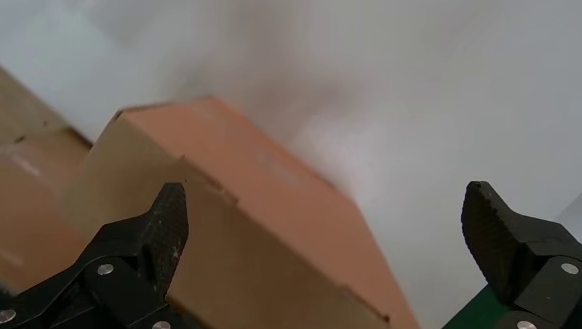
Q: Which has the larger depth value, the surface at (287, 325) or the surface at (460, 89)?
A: the surface at (460, 89)
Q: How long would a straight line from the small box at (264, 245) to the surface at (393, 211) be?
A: approx. 11.2 in
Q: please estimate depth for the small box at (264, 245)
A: approx. 7.4 in
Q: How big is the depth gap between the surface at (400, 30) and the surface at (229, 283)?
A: approx. 8.3 in
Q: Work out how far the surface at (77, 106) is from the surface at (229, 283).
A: approx. 11.4 in
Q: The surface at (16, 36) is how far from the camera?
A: approx. 15.1 in
